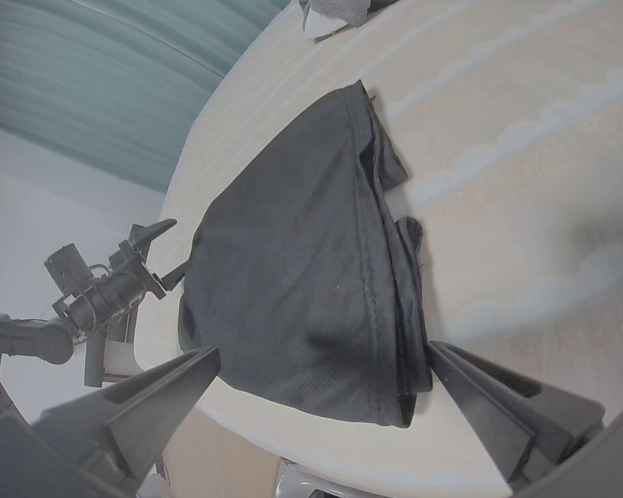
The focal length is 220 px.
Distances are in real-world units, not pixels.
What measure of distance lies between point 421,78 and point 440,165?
8.3 cm

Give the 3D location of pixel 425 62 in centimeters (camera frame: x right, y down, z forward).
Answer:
(9.0, -14.6, 13.1)

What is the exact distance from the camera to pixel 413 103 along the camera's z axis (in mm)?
134

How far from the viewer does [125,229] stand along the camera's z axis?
1.97m

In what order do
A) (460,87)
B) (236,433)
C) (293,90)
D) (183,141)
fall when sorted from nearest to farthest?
(460,87)
(236,433)
(293,90)
(183,141)

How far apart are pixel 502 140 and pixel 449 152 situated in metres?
0.03

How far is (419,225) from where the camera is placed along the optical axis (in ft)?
0.37

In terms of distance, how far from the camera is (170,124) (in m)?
1.55

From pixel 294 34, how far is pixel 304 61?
0.724 feet

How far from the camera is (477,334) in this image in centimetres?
8.2

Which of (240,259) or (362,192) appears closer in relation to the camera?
(362,192)

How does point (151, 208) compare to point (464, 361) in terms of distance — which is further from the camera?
point (151, 208)

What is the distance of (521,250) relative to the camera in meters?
0.07

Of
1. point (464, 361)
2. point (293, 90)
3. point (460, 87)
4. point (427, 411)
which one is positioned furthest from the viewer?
point (293, 90)

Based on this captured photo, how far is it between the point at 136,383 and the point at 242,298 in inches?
5.66

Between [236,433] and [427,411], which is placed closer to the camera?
[427,411]

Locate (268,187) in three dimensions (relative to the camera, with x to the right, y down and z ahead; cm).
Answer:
(-4.2, -5.9, 21.2)

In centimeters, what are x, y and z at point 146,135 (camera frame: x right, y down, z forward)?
(-146.8, -97.9, 157.8)

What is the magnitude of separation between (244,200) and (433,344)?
21.9 cm

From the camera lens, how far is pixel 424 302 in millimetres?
104

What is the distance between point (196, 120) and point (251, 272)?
4.875 feet

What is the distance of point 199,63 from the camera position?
114.3 centimetres

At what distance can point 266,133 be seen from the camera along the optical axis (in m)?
0.29
